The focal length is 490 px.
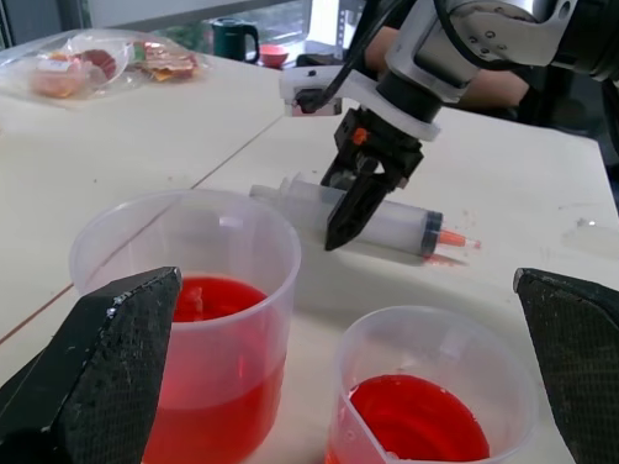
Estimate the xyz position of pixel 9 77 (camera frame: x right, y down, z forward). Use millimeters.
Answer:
(-346, -179, 558)

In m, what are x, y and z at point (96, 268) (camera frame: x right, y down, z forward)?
(-0.094, 0.016, 0.212)

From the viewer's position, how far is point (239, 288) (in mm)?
252

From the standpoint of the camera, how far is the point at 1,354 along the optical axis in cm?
27.0

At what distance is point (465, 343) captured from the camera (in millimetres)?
216

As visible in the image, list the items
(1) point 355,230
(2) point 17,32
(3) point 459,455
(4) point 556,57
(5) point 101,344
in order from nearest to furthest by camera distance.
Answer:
1. (5) point 101,344
2. (3) point 459,455
3. (4) point 556,57
4. (1) point 355,230
5. (2) point 17,32

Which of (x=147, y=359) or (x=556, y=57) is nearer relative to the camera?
(x=147, y=359)

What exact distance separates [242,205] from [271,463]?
0.129 meters

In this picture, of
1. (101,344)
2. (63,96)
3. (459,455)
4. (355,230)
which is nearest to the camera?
(101,344)

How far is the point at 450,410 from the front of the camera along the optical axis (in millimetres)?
215

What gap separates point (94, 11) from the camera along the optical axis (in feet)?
3.186

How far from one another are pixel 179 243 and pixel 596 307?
0.208 meters

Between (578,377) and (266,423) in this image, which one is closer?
(578,377)

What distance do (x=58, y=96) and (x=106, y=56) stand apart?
0.298 feet

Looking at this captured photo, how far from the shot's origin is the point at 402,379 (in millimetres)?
227

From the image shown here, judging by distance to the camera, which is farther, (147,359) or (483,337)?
(483,337)

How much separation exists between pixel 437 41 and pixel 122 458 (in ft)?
0.961

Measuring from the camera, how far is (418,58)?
0.311 metres

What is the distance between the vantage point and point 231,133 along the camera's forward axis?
547 millimetres

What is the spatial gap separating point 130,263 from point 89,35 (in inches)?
20.47

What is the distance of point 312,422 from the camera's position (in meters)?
0.259

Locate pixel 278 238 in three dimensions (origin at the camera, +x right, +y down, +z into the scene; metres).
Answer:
(-0.015, 0.003, 0.231)

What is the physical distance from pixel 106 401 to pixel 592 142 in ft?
2.421
